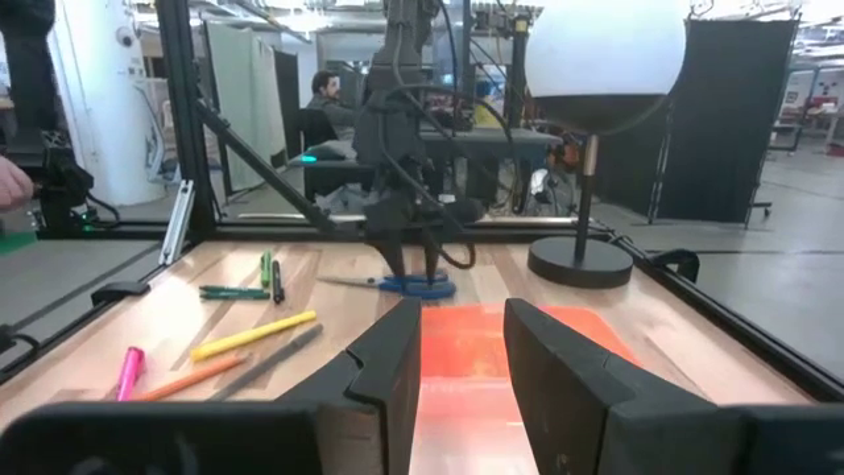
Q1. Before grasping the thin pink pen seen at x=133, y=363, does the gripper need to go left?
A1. yes

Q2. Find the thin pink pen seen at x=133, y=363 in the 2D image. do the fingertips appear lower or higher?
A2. higher

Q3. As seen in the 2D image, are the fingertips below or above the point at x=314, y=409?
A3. above

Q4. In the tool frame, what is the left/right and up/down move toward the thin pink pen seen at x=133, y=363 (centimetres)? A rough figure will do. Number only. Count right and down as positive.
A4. (-28, 19)

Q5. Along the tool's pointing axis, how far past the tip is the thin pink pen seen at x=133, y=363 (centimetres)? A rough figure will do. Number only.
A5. 23

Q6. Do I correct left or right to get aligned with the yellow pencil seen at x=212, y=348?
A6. left

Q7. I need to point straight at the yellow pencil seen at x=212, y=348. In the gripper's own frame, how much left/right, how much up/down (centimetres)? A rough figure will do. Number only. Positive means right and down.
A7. (-22, 19)

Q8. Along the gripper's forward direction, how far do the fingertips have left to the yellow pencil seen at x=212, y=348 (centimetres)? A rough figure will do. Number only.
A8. 26

